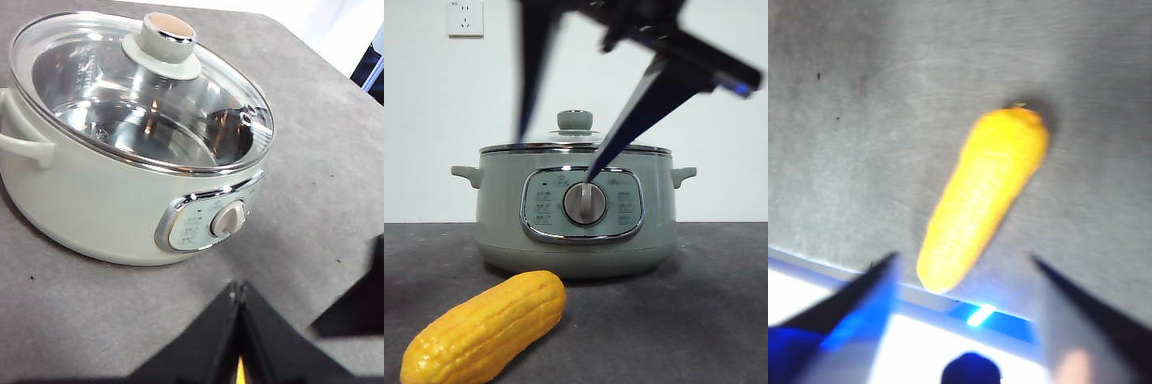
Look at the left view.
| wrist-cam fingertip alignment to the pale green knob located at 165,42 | Left by 6.0 centimetres and up by 7.6 centimetres. |
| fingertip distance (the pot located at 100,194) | 23.5 centimetres. |
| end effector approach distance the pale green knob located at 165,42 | 26.6 centimetres. |
